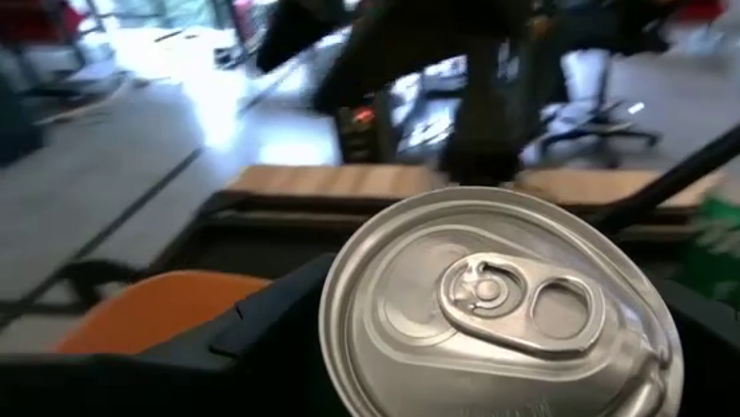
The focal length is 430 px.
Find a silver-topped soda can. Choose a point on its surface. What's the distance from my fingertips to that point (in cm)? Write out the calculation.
Where the fingertips would meet: pixel (471, 276), depth ≈ 11.0 cm
Silver-topped soda can: pixel (500, 332), depth ≈ 7.2 cm
Ahead = object depth - fingertip depth = 7.2 - 11.0 = -3.8 cm
Right of the fingertips ≈ 0.1 cm
Down from the fingertips ≈ 0.3 cm
Distance = √(ahead² + right² + down²) = √((-3.8)² + 0.1² + 0.3²) = 3.8 cm
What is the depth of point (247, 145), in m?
2.601
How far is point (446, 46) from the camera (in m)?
0.197
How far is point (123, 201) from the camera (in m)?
2.120
